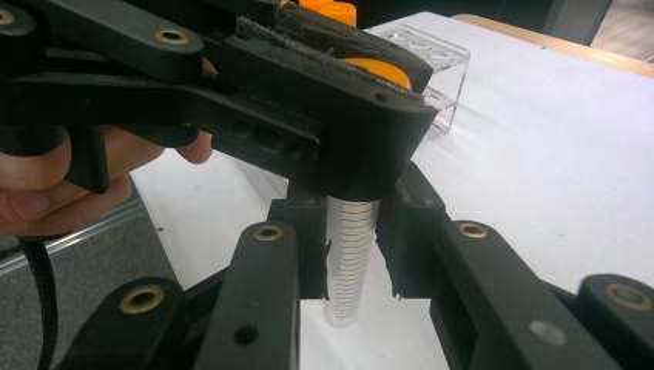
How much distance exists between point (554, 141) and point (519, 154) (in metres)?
0.042

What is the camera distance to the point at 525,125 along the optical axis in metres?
0.305

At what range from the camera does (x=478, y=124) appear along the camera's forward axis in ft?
1.013

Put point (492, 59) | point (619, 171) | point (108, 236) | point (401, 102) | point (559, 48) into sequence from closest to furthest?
point (401, 102) → point (619, 171) → point (492, 59) → point (559, 48) → point (108, 236)

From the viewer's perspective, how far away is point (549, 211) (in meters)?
0.230

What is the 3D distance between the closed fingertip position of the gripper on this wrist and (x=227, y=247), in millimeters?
134

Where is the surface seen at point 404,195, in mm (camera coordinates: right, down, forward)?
(18, 2, 79)

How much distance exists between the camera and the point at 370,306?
186 millimetres

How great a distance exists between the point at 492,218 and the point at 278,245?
7.98 inches

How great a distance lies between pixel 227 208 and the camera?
244 millimetres

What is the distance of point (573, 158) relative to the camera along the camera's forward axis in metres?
0.271

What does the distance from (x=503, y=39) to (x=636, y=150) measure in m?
0.244

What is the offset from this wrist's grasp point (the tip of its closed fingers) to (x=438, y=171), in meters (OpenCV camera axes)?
(0.079, -0.017, 0.150)

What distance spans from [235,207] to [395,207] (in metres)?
0.181

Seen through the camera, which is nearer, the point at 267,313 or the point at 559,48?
the point at 267,313

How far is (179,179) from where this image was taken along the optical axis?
0.269 meters

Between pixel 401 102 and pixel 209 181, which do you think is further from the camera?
pixel 209 181

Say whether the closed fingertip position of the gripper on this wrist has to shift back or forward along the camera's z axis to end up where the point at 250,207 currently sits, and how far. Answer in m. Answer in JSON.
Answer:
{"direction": "forward", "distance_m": 0.131}

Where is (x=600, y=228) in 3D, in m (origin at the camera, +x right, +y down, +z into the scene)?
(0.180, 0.029, 0.218)

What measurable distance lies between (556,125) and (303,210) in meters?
0.319

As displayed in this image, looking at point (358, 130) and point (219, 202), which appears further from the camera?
point (219, 202)

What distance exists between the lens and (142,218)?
3.565 ft

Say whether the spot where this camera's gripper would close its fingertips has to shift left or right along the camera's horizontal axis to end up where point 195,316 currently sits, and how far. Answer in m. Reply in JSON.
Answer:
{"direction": "left", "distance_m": 0.034}

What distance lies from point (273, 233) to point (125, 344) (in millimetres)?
33

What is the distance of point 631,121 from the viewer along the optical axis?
30.4 centimetres

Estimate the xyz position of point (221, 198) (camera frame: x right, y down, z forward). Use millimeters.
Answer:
(-79, 10, 252)

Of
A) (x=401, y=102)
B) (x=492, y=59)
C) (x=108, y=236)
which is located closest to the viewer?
(x=401, y=102)
